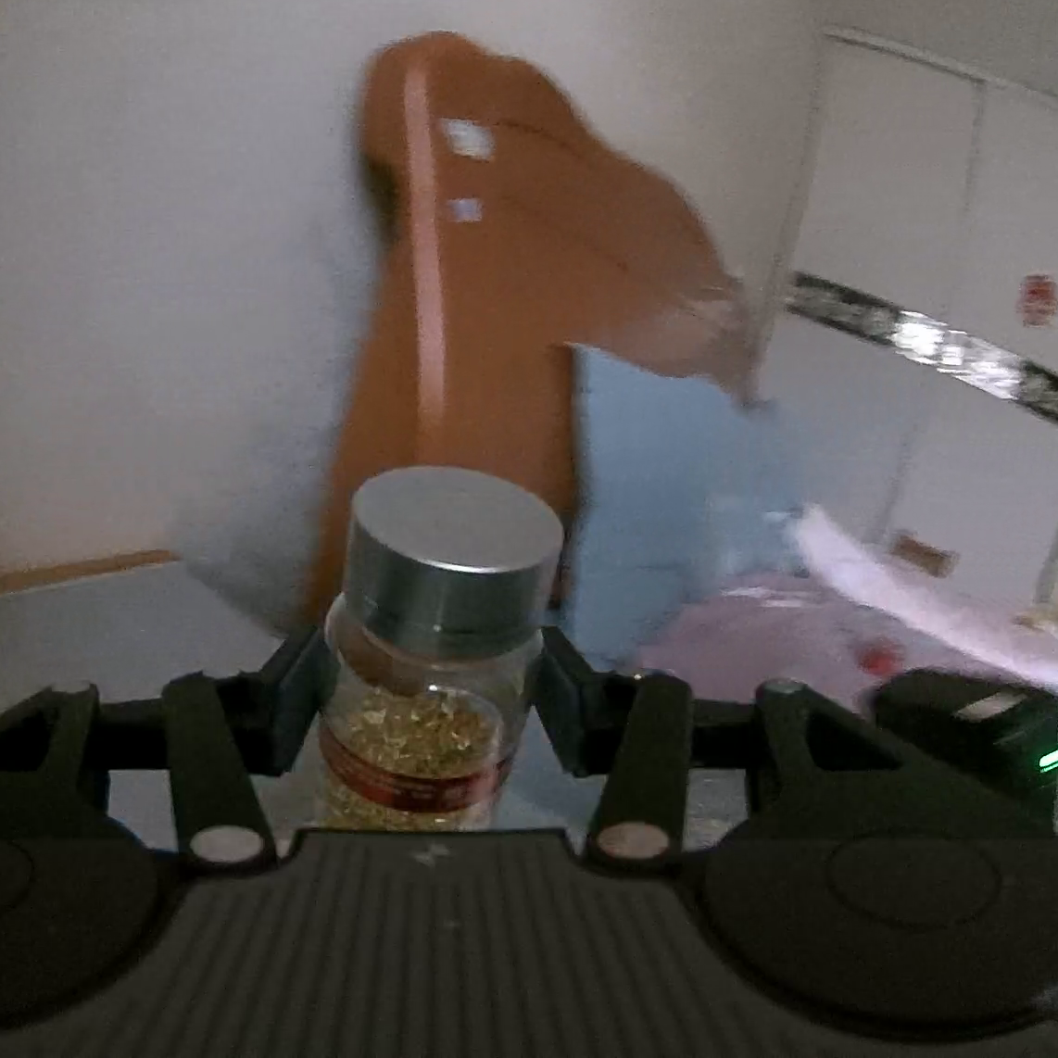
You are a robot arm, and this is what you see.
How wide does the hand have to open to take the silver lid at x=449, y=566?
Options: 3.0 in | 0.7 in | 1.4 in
1.4 in
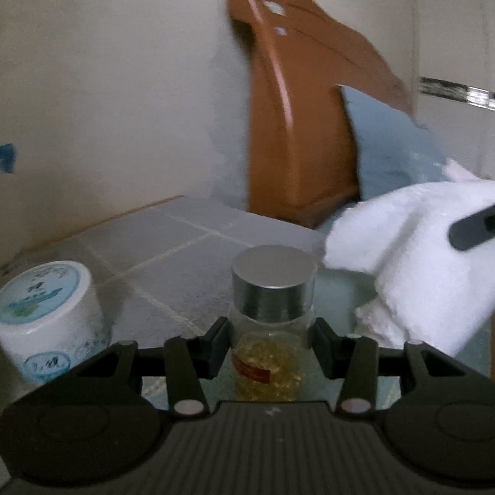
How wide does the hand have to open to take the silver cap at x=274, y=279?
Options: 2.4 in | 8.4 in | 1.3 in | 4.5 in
1.3 in
